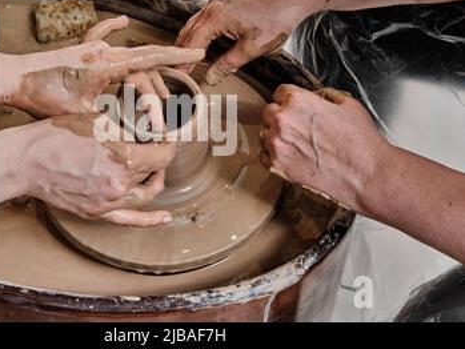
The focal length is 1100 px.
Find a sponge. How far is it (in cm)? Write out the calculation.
Location: (64, 19)
Endpoints: (36, 24), (95, 12)
Size in pixels = √((95 − 36)² + (24 − 12)²) = 60 px
Real size ≈ 7.0 cm
Depth = focal length × real size / size in pixels = 1100 × 7.0 / 60 = 128.3 cm
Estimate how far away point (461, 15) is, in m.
1.222
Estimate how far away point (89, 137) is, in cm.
106.2
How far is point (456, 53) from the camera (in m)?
1.239
